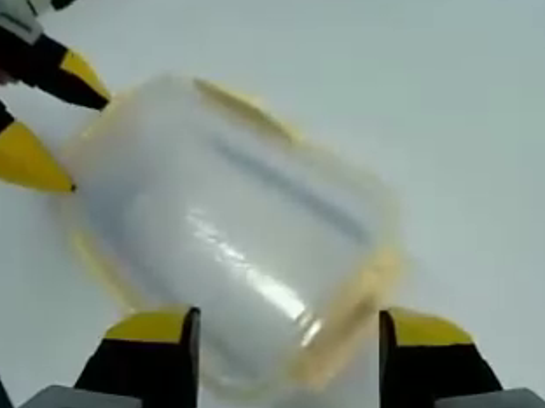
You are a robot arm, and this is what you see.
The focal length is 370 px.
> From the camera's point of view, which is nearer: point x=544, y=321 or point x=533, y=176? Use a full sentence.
Looking at point x=544, y=321 and point x=533, y=176, what sits nearer the lens is point x=544, y=321.
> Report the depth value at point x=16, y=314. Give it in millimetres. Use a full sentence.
In this image, the depth of point x=16, y=314 is roughly 241 mm.
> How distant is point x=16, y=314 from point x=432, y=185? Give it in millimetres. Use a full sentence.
distance from point x=432, y=185 to point x=16, y=314 is roughly 324 mm
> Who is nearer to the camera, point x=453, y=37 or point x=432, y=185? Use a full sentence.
Depth-wise, of point x=453, y=37 and point x=432, y=185, the nearer is point x=432, y=185.
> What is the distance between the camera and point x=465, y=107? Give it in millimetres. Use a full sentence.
The camera is separated from point x=465, y=107 by 228 mm.
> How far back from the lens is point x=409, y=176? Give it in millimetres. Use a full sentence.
The z-distance from the camera to point x=409, y=176 is 218 mm.
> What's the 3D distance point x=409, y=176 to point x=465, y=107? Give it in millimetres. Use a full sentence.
The straight-line distance between point x=409, y=176 and point x=465, y=107 is 72 mm.
